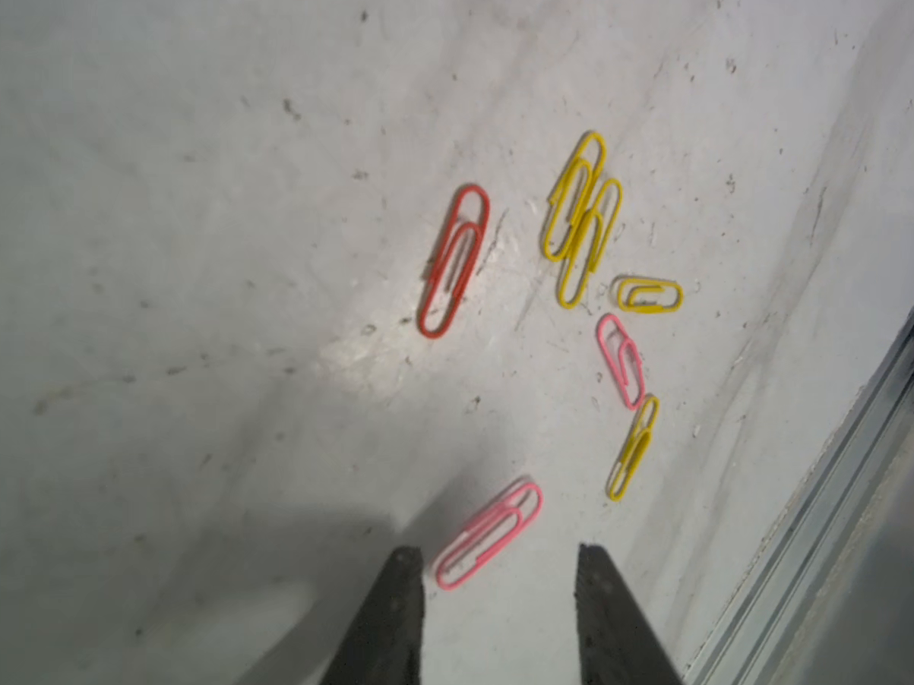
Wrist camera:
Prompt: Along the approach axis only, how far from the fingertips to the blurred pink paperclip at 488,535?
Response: 14 mm.

